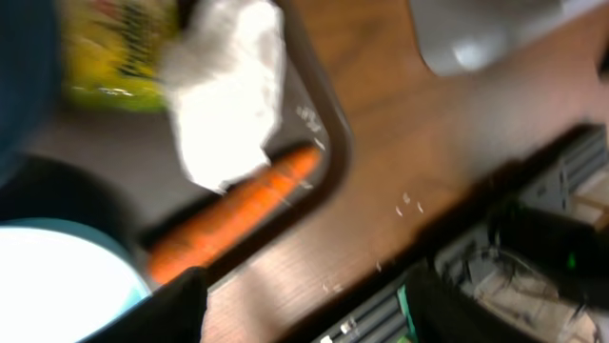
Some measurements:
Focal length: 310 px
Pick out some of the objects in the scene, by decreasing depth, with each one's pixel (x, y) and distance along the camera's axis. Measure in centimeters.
1. silver laptop: [454, 36], 23.4 cm
2. orange carrot: [209, 233], 20.6 cm
3. dark gray tray: [135, 154], 18.9 cm
4. white crumpled tissue: [222, 79], 18.7 cm
5. yellow snack packet: [112, 48], 16.6 cm

